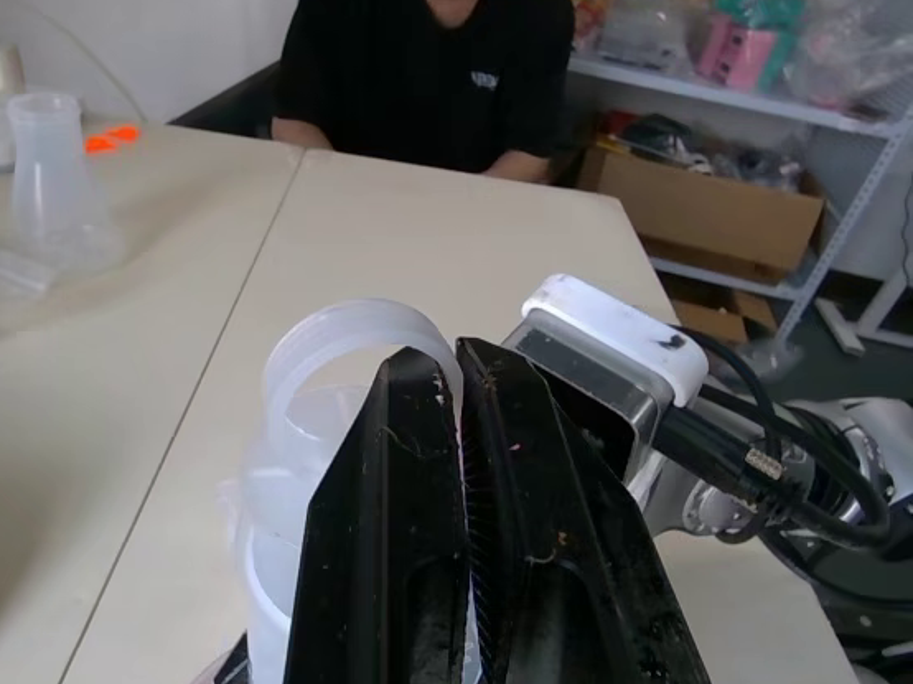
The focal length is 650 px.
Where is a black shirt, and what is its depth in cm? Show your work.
Location: (454, 89)
Opposite edges: (292, 23), (566, 65)
Apparent span = sqrt((566 - 292)^2 + (65 - 23)^2) = 277 px
Real span: about 44.3 cm
Depth = focal length * real span / apparent span = 650 * 44.3 / 277 = 104.0 cm
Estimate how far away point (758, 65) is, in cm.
154.5
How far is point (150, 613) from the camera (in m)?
0.307
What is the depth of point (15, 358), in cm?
43.7
